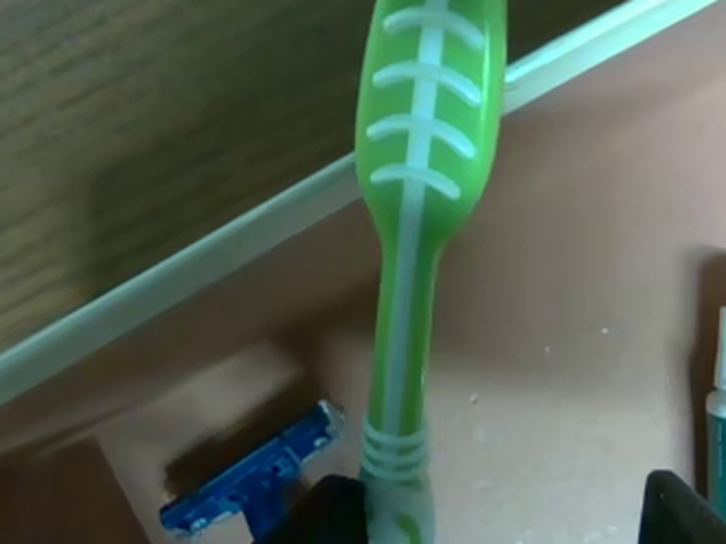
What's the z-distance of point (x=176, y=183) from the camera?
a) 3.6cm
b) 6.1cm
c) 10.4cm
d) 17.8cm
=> d
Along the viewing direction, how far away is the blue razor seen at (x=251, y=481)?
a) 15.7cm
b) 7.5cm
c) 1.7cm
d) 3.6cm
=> a
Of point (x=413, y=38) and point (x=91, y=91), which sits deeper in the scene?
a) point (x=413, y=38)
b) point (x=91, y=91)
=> b
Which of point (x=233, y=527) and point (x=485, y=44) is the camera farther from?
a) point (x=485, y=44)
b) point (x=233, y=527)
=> b
